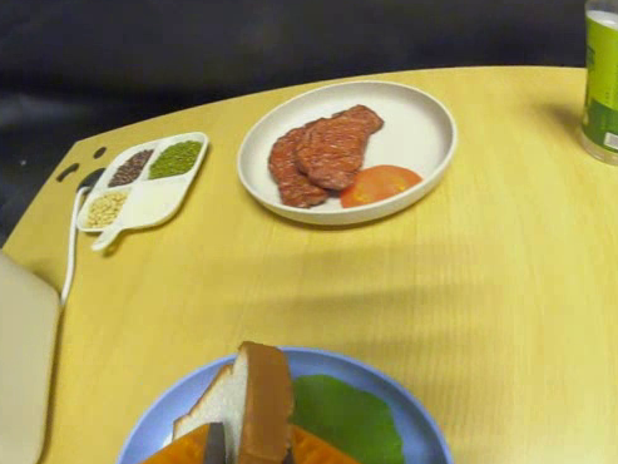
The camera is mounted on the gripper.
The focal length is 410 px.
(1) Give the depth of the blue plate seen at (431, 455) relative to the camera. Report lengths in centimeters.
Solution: approximately 17.7 cm
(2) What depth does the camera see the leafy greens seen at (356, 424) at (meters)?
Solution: approximately 0.201 m
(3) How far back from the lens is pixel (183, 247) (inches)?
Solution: approximately 14.3 in
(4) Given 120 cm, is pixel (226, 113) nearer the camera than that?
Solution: yep
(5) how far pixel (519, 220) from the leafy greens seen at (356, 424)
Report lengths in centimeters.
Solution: approximately 20.6 cm
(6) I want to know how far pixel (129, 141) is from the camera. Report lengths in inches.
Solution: approximately 22.7 in
